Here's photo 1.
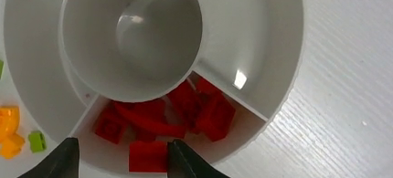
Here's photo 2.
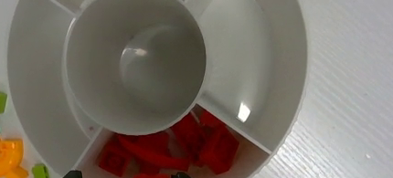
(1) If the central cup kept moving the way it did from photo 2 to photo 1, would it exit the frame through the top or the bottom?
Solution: the top
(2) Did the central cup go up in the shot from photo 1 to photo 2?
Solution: no
